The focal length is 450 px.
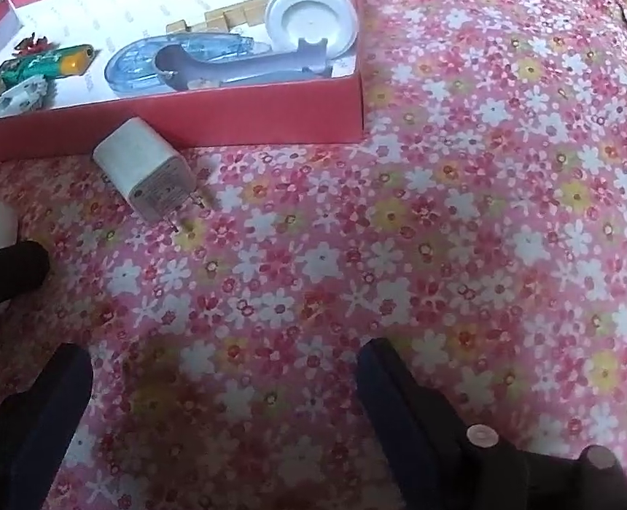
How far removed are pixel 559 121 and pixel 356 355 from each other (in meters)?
0.119

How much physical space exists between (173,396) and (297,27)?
0.156 m

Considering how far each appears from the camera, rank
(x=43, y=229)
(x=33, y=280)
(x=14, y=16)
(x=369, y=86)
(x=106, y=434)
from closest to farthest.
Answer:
(x=106, y=434), (x=33, y=280), (x=43, y=229), (x=369, y=86), (x=14, y=16)

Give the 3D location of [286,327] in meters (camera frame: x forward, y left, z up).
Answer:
(0.132, 0.008, -0.021)

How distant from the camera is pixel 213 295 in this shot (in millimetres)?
140

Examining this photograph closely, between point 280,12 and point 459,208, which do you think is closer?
point 459,208

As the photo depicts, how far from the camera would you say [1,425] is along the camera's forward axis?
6.7cm

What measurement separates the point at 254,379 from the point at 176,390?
2.4 centimetres

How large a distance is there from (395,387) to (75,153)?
0.557 ft

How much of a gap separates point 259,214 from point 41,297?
0.088 meters

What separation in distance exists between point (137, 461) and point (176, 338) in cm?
4.0

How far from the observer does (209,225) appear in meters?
0.153

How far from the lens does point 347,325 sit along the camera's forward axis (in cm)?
13.0

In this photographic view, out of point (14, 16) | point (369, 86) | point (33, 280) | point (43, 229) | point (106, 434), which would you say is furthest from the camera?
point (14, 16)

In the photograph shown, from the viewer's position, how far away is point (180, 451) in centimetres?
11.5

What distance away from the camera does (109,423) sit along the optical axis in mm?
120

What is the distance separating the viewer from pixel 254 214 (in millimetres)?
154

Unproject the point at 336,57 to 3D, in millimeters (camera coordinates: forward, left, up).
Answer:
(189, -13, 88)

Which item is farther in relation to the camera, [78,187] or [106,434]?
[78,187]

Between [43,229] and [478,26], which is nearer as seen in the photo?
[43,229]

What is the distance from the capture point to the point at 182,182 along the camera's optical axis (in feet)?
0.507

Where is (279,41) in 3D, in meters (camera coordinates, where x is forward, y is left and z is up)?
(0.184, 0.012, 0.095)

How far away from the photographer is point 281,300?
0.136 meters
